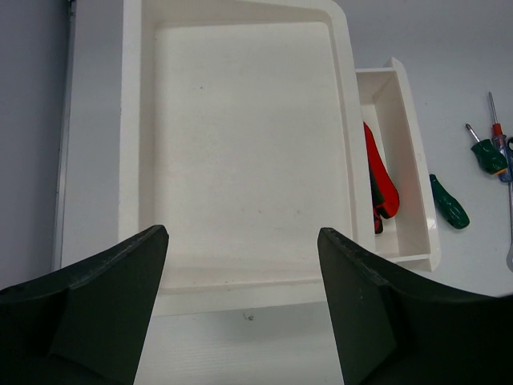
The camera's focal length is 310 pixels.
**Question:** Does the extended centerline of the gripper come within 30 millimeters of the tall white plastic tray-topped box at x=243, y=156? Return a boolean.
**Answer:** False

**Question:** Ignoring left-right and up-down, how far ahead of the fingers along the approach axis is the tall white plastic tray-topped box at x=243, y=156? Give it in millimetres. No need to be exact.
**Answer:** 114

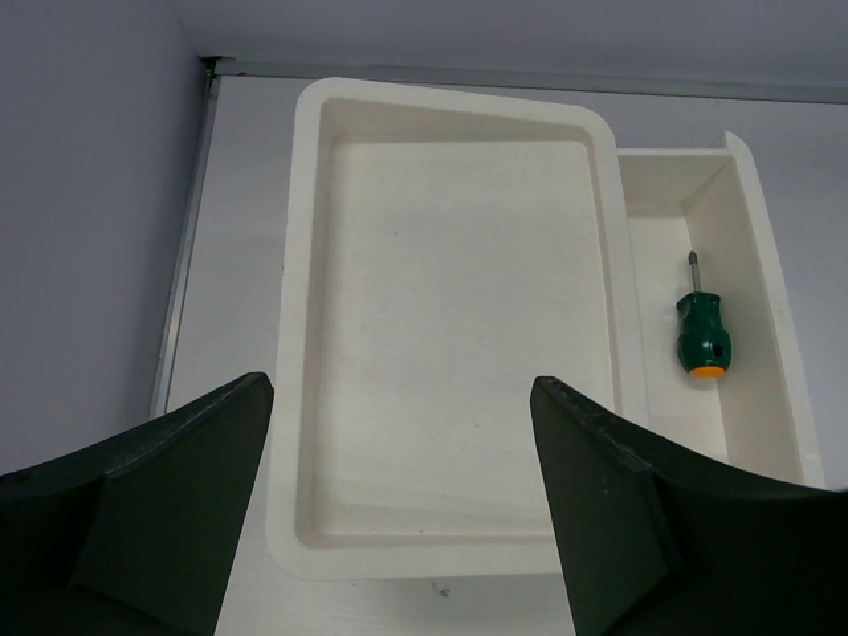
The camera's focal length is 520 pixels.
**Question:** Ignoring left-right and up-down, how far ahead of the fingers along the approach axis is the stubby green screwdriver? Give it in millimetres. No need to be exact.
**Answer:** 132

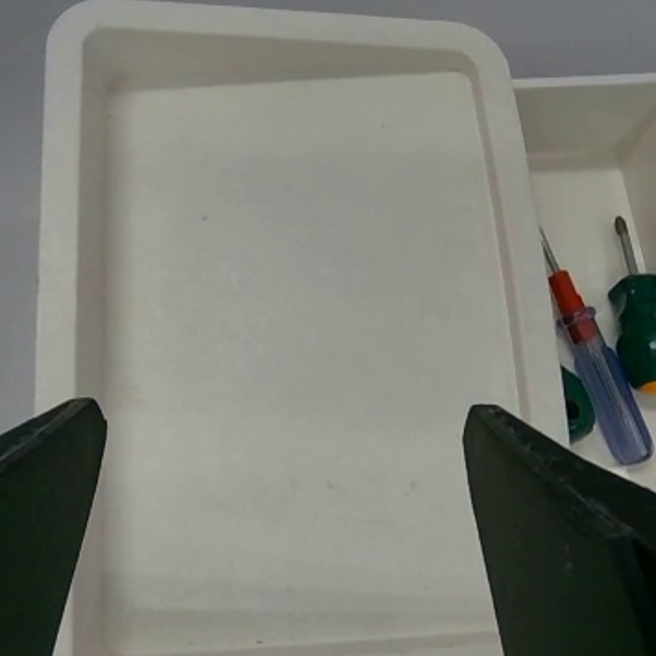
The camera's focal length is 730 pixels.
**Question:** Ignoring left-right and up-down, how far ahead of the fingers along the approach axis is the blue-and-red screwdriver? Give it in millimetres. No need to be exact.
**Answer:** 134

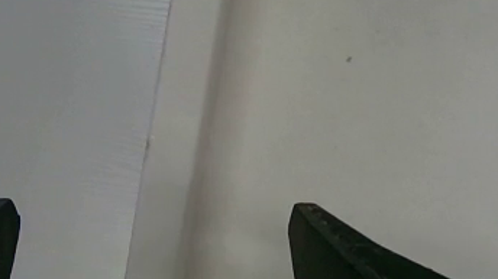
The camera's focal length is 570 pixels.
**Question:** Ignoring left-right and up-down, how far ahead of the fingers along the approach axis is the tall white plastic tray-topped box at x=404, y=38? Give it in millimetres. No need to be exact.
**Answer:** 63

